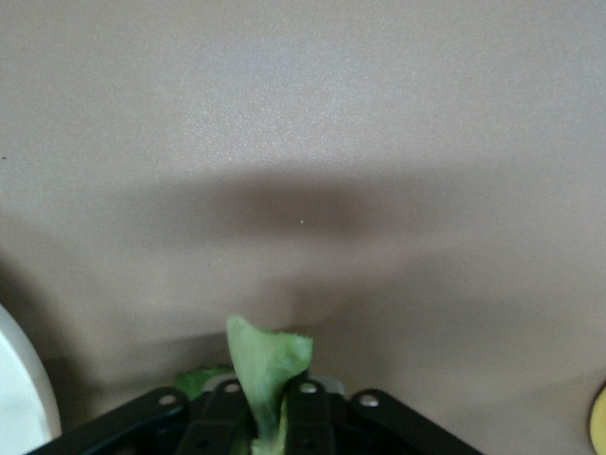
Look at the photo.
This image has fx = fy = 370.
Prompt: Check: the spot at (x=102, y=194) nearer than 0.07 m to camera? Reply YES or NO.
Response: NO

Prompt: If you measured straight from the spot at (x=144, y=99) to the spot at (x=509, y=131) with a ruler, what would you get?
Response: distance from the spot at (x=144, y=99) to the spot at (x=509, y=131) is roughly 0.150 m

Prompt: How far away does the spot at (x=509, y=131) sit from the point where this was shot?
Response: The camera is separated from the spot at (x=509, y=131) by 0.150 m.

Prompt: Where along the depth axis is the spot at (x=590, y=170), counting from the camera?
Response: Seen from the camera, the spot at (x=590, y=170) lies at a depth of 0.152 m.

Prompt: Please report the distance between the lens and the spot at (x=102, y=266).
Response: The distance between the lens and the spot at (x=102, y=266) is 0.160 m.

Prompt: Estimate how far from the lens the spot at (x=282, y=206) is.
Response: The camera sees the spot at (x=282, y=206) at a depth of 0.155 m.

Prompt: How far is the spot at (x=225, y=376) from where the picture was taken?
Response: In this image, the depth of the spot at (x=225, y=376) is roughly 0.139 m.

